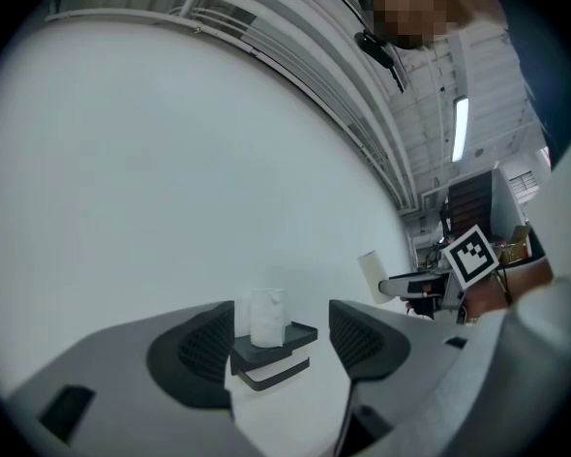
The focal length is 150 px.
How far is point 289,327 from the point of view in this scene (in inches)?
12.27

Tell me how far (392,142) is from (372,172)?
17.81 inches

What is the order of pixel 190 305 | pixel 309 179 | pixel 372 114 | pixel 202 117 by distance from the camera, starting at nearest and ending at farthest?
pixel 190 305
pixel 202 117
pixel 309 179
pixel 372 114

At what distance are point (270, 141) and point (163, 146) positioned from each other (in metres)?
0.351

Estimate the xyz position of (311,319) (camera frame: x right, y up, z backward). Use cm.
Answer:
(7.6, -26.8, -38.3)

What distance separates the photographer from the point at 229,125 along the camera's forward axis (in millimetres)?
382

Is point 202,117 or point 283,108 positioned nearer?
point 202,117

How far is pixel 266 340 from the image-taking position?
8.33 inches

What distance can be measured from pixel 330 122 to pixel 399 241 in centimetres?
187.2

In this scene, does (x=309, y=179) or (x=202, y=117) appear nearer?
(x=202, y=117)

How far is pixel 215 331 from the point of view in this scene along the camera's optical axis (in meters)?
0.061

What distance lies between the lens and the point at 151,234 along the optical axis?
0.663 ft

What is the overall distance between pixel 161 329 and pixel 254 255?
11.45 inches

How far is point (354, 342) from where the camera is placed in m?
0.060

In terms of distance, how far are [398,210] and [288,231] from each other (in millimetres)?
3509

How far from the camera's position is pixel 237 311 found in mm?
265

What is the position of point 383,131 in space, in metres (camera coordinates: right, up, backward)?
(1.042, 1.033, -1.214)

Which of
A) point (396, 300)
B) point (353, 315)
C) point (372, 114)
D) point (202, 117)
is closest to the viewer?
point (353, 315)

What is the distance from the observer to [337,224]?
2.054 ft

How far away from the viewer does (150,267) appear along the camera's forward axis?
18.8 cm

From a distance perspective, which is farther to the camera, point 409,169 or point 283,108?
point 409,169

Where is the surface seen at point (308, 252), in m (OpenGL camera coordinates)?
(0.071, -0.074, -0.450)

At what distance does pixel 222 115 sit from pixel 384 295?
0.630 meters
